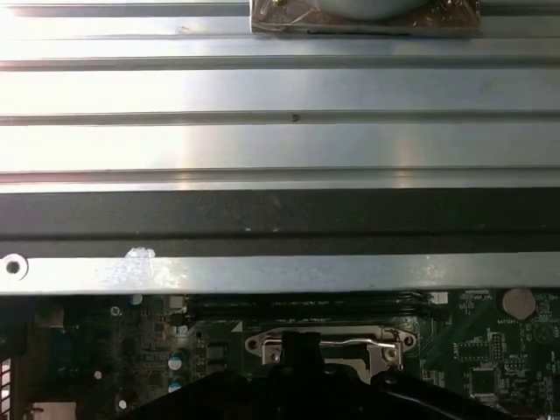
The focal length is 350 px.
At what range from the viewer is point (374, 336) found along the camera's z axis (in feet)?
0.676

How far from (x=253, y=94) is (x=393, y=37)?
0.353 ft

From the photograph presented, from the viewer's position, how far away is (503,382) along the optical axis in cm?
20.8

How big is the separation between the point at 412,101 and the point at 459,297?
134 millimetres

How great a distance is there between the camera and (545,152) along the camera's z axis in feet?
0.772

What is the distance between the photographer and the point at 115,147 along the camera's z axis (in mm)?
233

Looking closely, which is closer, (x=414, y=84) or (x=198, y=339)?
(x=198, y=339)

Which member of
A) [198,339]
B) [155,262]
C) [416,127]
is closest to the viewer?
[155,262]

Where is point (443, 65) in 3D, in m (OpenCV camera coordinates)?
(0.117, -0.105, 0.243)

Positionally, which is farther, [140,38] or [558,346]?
[140,38]

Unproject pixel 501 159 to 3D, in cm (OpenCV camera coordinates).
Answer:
(15.3, -3.7, 23.5)

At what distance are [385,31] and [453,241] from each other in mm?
224

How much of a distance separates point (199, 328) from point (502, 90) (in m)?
0.260

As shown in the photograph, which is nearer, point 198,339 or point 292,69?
point 198,339

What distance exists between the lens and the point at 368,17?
9.15 inches

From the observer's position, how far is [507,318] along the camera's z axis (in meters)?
0.210

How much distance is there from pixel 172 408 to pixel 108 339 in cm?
13.8

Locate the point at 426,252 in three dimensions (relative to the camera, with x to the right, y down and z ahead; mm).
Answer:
(27, 7, 64)

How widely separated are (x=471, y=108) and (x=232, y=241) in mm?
241

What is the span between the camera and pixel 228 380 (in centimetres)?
10.6

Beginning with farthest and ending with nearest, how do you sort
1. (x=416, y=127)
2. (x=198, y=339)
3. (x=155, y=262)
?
(x=416, y=127) > (x=198, y=339) > (x=155, y=262)

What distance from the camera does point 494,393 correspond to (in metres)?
0.208

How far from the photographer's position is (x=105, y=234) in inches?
2.47
